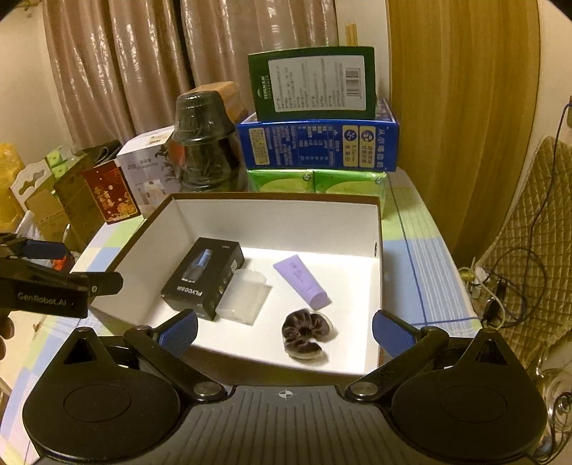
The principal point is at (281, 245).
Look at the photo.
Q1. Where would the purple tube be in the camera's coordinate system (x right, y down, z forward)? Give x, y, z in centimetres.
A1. (2.6, 4.7, 37.3)

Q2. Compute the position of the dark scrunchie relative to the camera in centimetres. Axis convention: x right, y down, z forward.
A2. (2.7, 10.4, 31.3)

